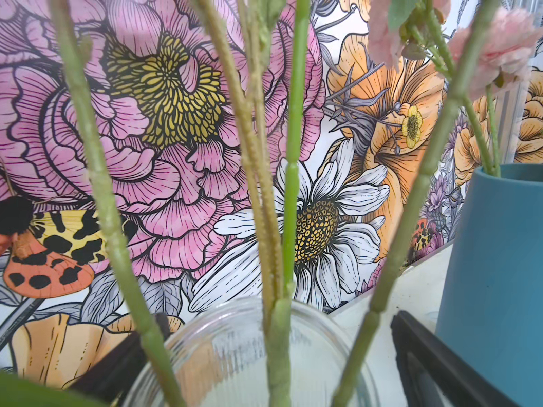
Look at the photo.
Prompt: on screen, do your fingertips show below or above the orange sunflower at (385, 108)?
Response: Below

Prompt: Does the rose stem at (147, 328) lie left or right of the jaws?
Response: Left

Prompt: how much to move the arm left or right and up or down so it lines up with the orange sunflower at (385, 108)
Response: Right: 16.6 cm; up: 4.3 cm

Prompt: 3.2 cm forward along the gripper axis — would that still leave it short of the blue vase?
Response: Yes

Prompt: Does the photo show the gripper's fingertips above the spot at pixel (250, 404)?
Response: Yes

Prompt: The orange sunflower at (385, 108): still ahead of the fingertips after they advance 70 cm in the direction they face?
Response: No

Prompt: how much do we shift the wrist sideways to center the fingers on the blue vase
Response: Right: 17.7 cm

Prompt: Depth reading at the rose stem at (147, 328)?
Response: Roughly 8.3 cm

